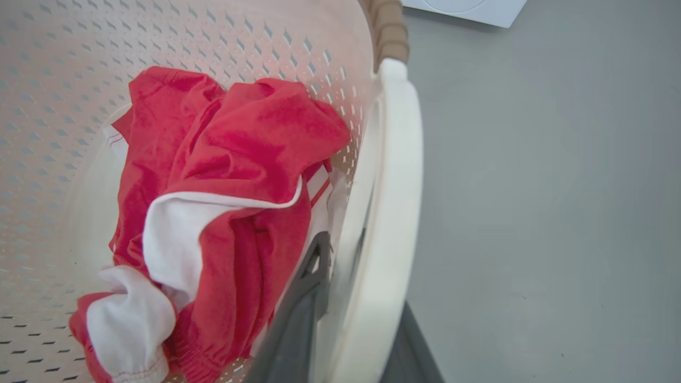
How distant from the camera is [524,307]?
19.8cm

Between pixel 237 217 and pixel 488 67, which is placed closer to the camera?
pixel 237 217

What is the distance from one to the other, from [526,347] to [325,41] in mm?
250

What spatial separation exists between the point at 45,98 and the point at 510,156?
36.7cm

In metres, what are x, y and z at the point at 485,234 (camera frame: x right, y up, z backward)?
(0.115, -0.034, -0.209)

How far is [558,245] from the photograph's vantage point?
20.2 centimetres

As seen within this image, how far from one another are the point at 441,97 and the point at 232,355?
23.7 centimetres

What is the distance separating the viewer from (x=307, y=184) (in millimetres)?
147

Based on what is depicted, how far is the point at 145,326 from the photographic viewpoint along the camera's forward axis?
125 millimetres

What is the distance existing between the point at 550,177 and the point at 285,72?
0.708 ft

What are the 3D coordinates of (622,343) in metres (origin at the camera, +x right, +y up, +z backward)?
(0.211, -0.113, -0.185)

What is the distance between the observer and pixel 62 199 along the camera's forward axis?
0.21m

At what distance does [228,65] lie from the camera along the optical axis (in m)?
0.18

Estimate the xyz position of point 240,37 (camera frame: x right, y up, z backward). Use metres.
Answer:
(-0.061, 0.093, -0.159)

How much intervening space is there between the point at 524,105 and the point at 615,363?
8.22 inches

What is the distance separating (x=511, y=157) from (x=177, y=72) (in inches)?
10.44

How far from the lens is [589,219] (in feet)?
0.66

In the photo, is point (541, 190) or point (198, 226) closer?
point (198, 226)

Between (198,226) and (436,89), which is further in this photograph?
(436,89)

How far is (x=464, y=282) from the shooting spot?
0.21 m

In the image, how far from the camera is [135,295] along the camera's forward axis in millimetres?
129
